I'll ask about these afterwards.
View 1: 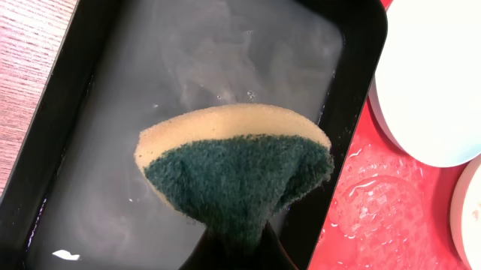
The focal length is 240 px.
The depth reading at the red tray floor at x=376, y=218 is 24.1 centimetres.
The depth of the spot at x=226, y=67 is 18.7 centimetres.
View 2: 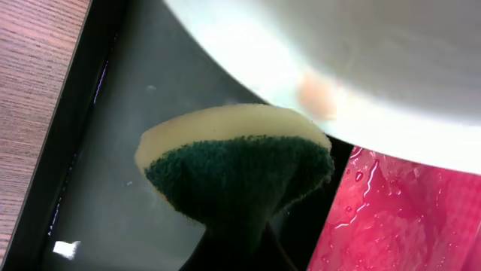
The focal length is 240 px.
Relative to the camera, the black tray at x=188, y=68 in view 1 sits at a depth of 17.9 centimetres.
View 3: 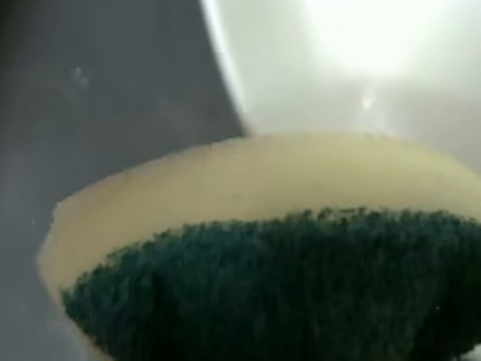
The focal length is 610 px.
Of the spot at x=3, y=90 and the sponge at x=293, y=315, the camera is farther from the spot at x=3, y=90.
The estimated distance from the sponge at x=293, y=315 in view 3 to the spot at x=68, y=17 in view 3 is 12.9 centimetres.
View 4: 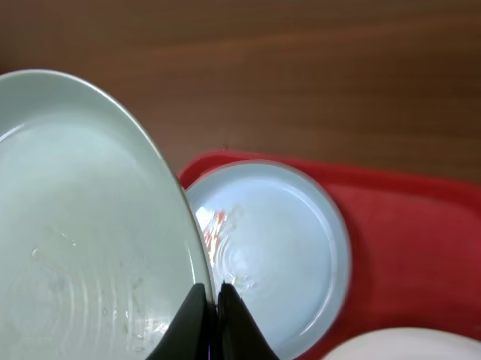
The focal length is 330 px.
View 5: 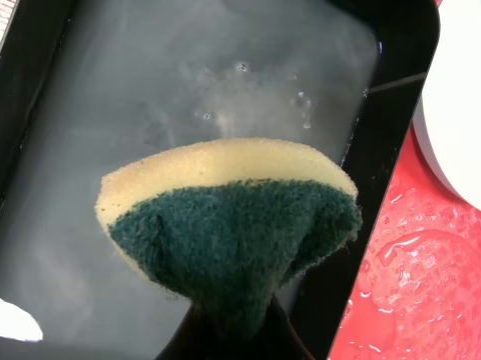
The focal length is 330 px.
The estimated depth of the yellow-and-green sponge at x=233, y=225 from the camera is 6.6 centimetres.
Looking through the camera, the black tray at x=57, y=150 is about 16.3 centimetres away.
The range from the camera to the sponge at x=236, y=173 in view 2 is 6.7 centimetres.
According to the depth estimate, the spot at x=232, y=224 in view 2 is 6.9 centimetres from the camera.
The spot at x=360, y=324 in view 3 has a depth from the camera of 6.6 centimetres.
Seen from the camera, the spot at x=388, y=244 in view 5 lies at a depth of 22.8 centimetres.
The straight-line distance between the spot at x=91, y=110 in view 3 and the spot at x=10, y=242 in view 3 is 4.2 centimetres.
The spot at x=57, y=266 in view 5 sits 16.7 centimetres from the camera.
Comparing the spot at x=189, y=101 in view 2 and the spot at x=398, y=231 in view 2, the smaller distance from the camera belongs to the spot at x=189, y=101 in view 2.
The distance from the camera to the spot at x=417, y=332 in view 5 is 24.2 centimetres.
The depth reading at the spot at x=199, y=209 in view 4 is 35.0 centimetres.
